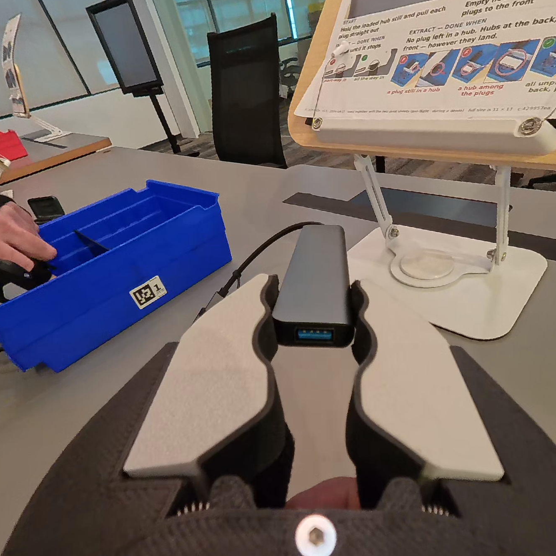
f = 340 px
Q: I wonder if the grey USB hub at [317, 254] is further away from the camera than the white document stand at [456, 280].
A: nope
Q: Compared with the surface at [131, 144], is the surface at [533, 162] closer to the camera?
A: yep
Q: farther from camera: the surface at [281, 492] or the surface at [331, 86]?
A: surface at [331, 86]
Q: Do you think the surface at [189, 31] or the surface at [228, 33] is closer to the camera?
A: surface at [228, 33]
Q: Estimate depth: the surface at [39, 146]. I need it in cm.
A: 191.5
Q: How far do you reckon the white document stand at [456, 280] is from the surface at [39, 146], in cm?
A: 217.3
